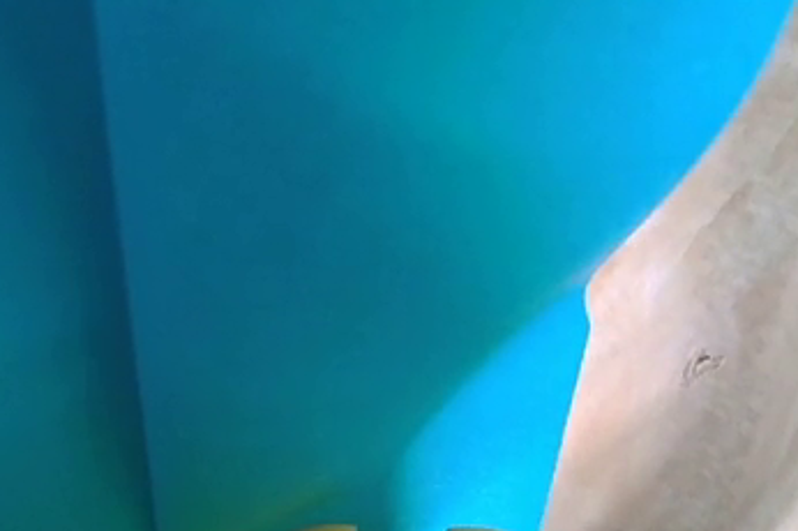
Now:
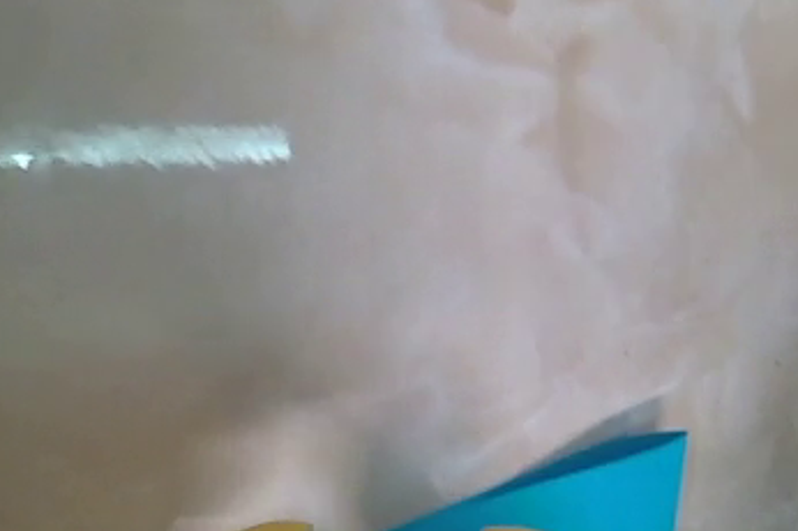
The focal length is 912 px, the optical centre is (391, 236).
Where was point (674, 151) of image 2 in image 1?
out of view
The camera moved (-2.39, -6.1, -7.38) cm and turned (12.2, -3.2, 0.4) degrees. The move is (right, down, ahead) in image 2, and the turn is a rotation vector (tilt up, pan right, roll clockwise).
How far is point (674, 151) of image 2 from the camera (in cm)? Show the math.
Match in image 1: out of view, so can't triangulate
Estimated depth ≈ 15.0 cm
